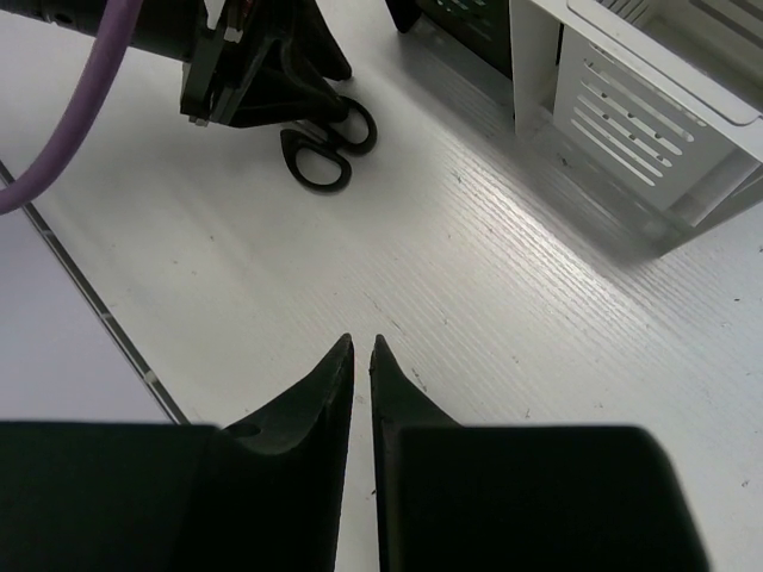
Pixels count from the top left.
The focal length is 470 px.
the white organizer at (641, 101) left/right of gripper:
right
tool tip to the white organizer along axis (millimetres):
81
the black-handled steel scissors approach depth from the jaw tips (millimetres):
196
